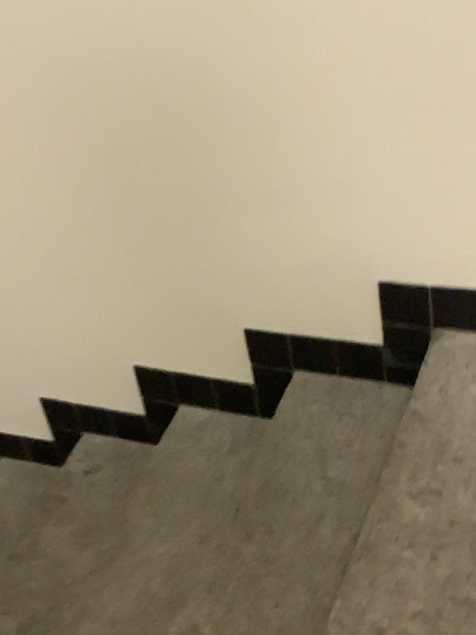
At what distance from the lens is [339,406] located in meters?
2.04

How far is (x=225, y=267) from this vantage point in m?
2.12

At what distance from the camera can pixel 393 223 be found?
190 cm

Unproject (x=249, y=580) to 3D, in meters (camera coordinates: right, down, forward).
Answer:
(0.02, 0.45, 1.81)

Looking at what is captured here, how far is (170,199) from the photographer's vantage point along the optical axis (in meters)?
2.06

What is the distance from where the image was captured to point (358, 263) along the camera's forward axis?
198 cm

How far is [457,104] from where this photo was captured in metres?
1.71

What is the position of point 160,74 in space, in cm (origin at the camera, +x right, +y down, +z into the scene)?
(-14, -43, 187)

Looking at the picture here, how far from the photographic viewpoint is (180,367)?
7.70ft

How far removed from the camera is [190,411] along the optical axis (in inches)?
93.7

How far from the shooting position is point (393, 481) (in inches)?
67.3

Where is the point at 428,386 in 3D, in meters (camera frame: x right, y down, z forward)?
(0.33, 0.12, 1.87)
